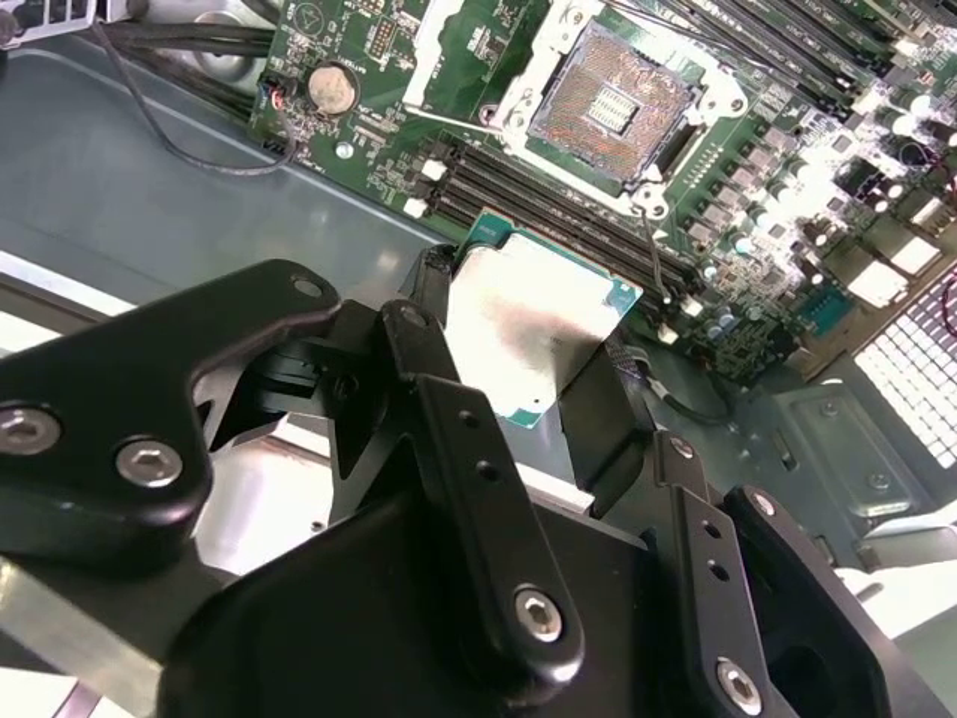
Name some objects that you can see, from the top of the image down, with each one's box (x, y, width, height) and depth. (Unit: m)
1. green computer motherboard: [251, 0, 706, 383], 0.277 m
2. black RAM slot: [713, 0, 145, 93], 0.239 m
3. black RAM slot: [764, 0, 126, 73], 0.240 m
4. black cable: [91, 21, 207, 156], 0.241 m
5. black cable: [105, 21, 170, 22], 0.249 m
6. metal CPU socket: [529, 22, 166, 159], 0.260 m
7. black cable: [115, 37, 154, 20], 0.261 m
8. black RAM slot: [453, 145, 244, 136], 0.282 m
9. black RAM slot: [441, 172, 244, 121], 0.293 m
10. black RAM slot: [434, 194, 228, 116], 0.290 m
11. black cable: [624, 344, 110, 82], 0.313 m

